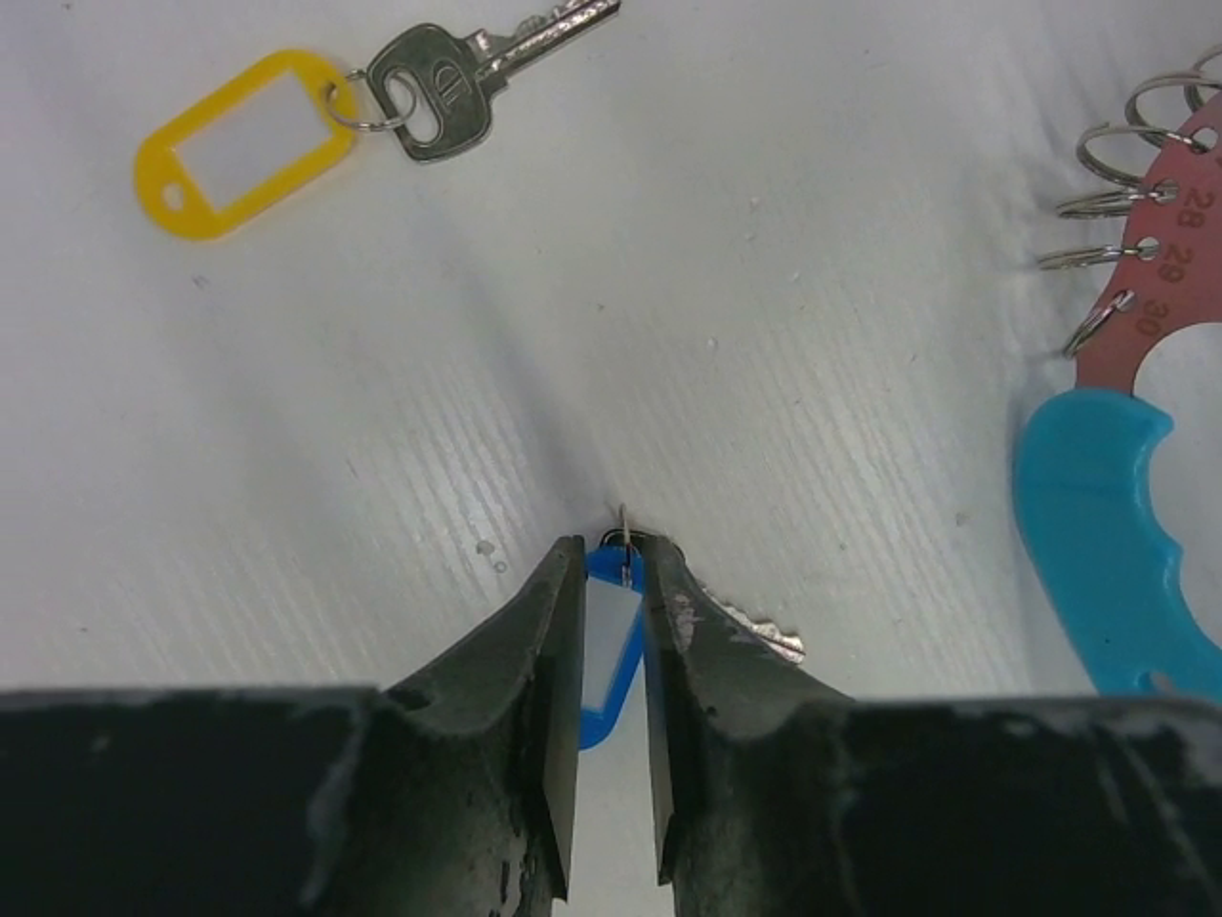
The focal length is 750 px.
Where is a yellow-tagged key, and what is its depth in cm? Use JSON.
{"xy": [252, 142], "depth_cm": 15.0}
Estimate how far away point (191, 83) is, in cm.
14.9
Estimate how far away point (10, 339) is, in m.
0.154
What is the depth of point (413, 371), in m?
0.157
